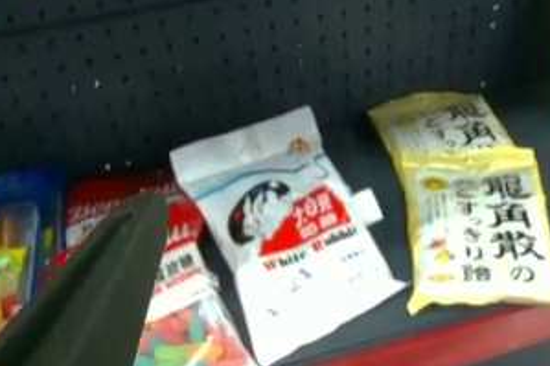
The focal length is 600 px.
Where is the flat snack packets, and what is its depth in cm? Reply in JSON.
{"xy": [471, 219], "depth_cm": 54.6}
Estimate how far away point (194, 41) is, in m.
0.57
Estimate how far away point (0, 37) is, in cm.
51.1
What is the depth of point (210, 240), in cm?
54.1
